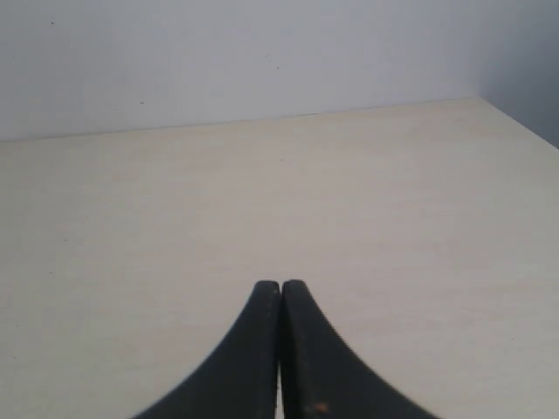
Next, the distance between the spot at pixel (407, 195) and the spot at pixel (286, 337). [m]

0.40

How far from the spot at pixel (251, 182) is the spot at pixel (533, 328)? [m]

0.31

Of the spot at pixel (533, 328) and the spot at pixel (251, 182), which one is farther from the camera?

spot at pixel (251, 182)

